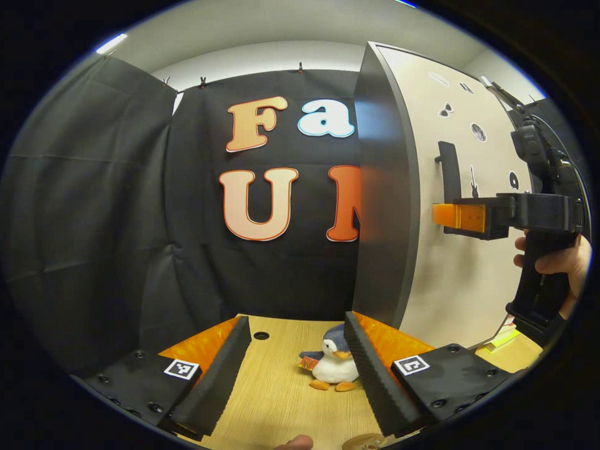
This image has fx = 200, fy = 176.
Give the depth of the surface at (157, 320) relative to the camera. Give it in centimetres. It's about 61.4 cm away.
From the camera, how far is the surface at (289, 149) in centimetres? Approximately 76.7 cm.
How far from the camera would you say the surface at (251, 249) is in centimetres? Looks like 78.6 cm.
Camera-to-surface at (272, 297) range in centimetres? I'd say 79.6 cm.
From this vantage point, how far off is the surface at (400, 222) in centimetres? Roughly 30.2 cm.
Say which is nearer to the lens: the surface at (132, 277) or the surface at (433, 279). The nearer one is the surface at (433, 279).
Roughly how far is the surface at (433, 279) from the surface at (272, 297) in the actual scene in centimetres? ~68.1 cm
